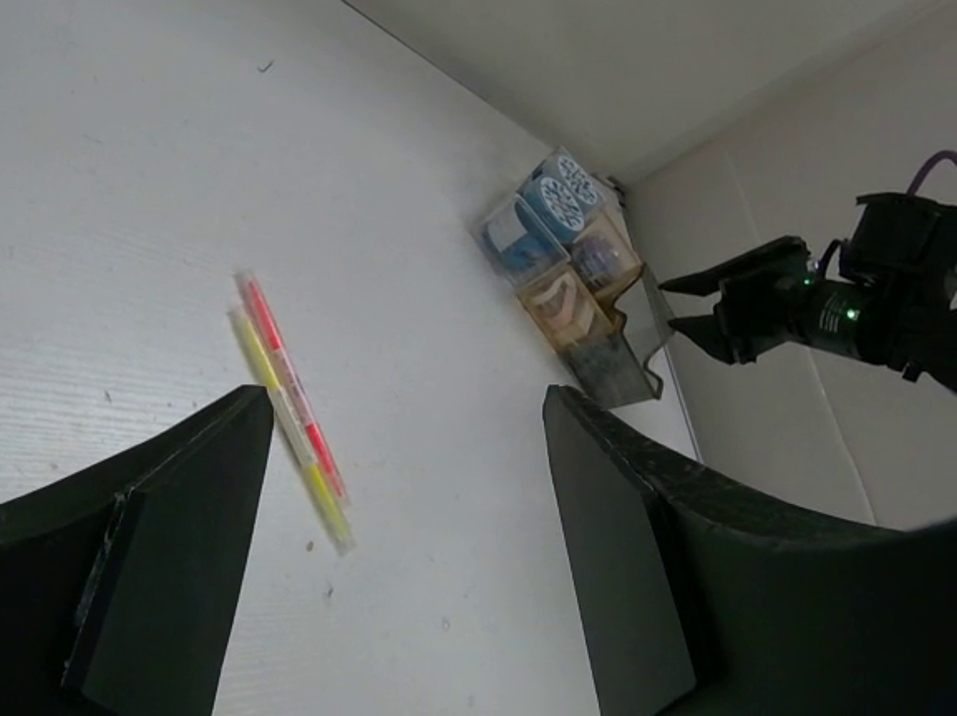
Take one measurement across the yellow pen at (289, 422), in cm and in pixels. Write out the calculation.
Physical size ≈ 15.1 cm
Edge pixels: (236, 308), (348, 549)
Apparent size = √((348 − 236)² + (549 − 308)²) = 266 px
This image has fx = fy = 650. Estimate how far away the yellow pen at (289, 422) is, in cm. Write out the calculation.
Depth = focal length × physical size ÷ apparent size = 650 × 15.1 ÷ 266 = 36.9 cm
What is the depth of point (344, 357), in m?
0.423
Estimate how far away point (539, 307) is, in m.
0.608
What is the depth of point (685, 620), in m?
0.068
